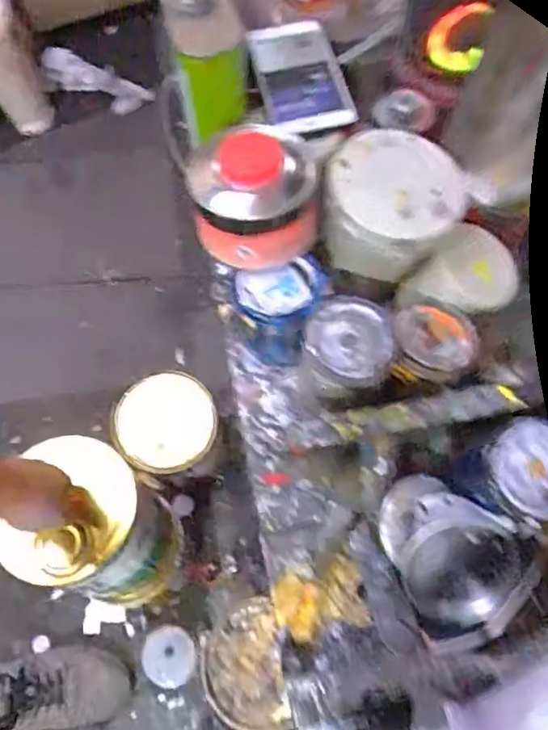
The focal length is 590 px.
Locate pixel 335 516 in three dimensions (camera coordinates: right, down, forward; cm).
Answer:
(5.3, 12.9, 50.1)

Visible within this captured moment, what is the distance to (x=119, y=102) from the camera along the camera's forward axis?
149.8cm

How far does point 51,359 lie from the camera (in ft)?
4.119

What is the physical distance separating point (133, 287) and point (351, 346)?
873 millimetres

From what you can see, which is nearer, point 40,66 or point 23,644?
point 23,644

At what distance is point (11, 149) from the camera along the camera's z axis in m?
1.409

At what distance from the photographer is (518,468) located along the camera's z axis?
421mm

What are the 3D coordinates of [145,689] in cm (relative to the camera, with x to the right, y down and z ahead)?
(-20.7, 52.2, 94.5)

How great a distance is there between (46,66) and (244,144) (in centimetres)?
125.7

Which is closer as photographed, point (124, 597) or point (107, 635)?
point (124, 597)

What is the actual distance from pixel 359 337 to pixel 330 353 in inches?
1.05

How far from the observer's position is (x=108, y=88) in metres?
1.500

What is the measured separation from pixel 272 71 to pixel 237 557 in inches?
30.48

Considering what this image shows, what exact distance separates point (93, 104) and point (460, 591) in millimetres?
1535

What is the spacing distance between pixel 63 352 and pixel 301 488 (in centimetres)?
87.5

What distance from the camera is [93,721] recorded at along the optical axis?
930mm

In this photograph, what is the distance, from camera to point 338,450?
51.3 cm

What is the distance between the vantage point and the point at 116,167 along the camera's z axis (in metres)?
1.397

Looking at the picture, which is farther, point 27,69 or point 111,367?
point 27,69

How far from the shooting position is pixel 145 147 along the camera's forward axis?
4.363ft

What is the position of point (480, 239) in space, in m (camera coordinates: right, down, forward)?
(0.182, -0.111, 0.517)

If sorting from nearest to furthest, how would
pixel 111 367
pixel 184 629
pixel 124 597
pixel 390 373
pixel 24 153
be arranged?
pixel 390 373, pixel 124 597, pixel 184 629, pixel 111 367, pixel 24 153

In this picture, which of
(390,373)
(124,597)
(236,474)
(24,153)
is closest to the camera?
(390,373)
